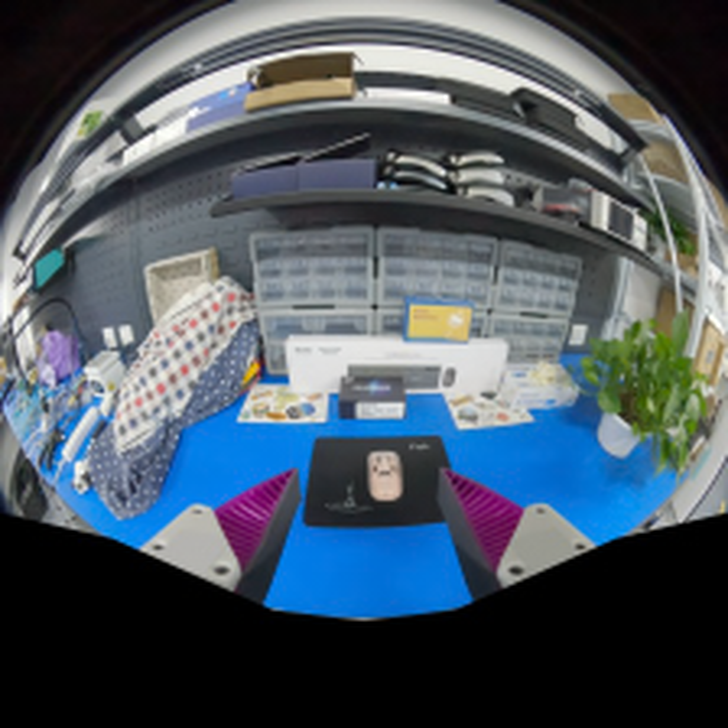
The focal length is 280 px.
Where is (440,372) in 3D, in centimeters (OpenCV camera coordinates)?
(18.4, 2.2, 67.7)

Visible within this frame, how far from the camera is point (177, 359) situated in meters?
0.531

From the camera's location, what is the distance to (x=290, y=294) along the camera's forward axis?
65.4 cm

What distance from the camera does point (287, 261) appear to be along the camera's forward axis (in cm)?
61.2

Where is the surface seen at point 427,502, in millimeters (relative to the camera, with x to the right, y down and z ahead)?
(105, 234, 430)

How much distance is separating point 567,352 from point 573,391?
15.70 inches

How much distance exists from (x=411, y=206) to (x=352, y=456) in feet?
2.116

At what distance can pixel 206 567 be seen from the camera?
0.192ft

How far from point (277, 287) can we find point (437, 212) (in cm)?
47.4

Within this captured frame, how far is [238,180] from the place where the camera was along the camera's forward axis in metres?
0.445

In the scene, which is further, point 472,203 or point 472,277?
point 472,277

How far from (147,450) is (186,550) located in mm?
557

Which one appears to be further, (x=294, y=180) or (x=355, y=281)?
(x=355, y=281)

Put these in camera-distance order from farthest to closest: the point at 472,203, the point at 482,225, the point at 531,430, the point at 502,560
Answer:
the point at 482,225 → the point at 531,430 → the point at 472,203 → the point at 502,560

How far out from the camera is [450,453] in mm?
533

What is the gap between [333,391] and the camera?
70.3 centimetres

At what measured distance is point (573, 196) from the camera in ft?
1.427

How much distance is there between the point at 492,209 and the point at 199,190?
2.629 feet

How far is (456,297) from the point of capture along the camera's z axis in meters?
0.654

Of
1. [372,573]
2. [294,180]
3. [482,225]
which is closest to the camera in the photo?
[372,573]

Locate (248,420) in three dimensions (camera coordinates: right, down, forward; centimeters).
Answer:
(-26.7, 13.3, 60.8)

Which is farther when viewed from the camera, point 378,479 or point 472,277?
point 472,277

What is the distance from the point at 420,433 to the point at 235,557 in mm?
546
